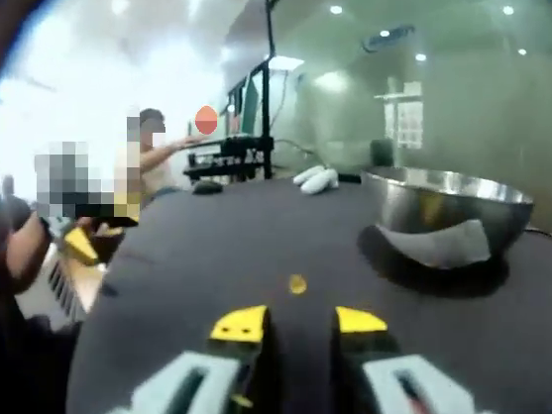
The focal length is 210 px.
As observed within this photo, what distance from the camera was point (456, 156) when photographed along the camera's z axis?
0.372m

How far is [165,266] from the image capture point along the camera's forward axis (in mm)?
209

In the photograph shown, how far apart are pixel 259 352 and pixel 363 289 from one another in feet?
0.410

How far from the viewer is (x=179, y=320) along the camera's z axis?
0.432 feet

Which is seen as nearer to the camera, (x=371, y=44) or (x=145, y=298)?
(x=145, y=298)

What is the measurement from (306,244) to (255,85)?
2.900ft

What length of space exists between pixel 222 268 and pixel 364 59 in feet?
2.625

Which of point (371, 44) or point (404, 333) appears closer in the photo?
point (404, 333)

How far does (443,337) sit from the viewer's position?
8.4 centimetres

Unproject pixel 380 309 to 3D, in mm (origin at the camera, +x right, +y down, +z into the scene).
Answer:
(76, 78, 129)

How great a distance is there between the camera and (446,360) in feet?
0.219

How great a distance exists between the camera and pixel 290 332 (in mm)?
121

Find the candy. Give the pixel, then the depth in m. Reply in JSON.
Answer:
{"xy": [296, 285], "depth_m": 0.167}

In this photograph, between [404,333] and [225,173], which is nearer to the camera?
[404,333]

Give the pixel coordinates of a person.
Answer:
(149,160)

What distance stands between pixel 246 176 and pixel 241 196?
4.185ft

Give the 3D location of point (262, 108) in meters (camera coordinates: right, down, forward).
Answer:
(-0.073, -0.449, 0.876)

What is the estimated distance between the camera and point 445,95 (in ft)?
1.146

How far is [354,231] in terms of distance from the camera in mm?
272

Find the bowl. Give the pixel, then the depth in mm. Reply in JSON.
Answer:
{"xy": [445, 214], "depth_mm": 102}
